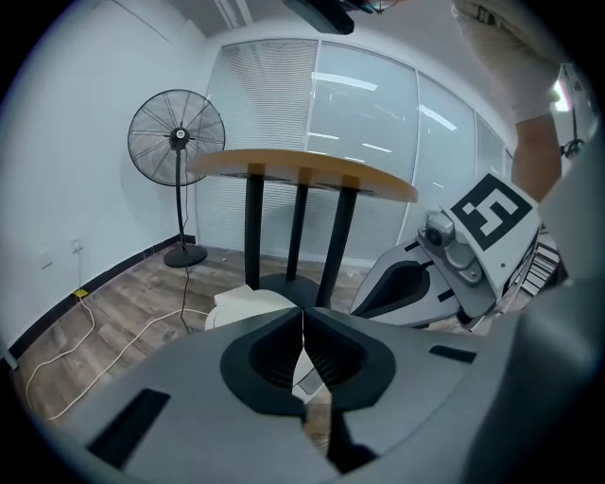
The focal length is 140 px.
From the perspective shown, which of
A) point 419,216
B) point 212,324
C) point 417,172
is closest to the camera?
point 212,324

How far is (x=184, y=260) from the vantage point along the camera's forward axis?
3.566 ft

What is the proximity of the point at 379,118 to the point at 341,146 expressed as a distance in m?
0.52

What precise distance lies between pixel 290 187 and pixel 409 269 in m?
1.30

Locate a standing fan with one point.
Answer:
(176, 137)

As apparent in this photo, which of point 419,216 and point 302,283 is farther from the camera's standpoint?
point 419,216

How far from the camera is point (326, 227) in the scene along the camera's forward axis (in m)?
1.40

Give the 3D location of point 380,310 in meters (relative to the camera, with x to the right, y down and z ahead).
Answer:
(0.081, 0.072, 0.130)

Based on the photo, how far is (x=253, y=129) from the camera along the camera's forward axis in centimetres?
111.9

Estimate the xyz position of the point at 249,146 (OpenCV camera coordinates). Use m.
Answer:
(-0.515, -0.917, 1.173)

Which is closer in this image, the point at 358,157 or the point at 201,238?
the point at 358,157

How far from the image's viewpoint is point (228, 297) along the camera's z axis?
0.36 metres

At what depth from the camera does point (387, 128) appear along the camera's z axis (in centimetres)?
108.3

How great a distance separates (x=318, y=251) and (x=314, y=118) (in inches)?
51.83

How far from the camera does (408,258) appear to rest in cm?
14.2

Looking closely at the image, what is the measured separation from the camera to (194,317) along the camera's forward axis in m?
0.67

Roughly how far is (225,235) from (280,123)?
127.6 cm

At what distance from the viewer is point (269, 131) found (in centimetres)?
112.9
